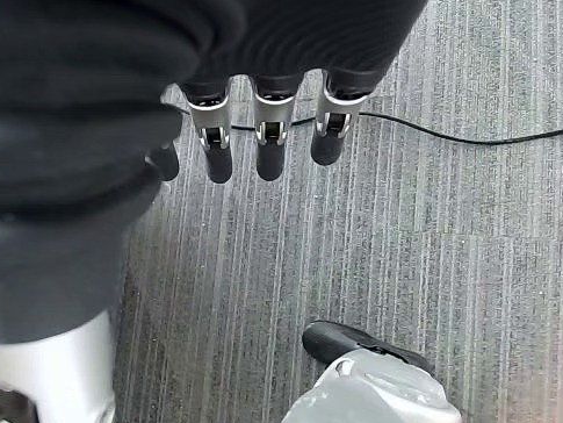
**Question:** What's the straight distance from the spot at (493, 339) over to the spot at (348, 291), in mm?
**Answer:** 219

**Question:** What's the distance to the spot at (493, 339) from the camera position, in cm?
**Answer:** 60.1

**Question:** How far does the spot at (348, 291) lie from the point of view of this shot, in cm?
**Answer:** 63.0

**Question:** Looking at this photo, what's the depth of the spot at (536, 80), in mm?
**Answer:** 640

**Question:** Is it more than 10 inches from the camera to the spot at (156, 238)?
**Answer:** Yep.

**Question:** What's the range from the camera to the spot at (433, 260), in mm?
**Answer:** 623

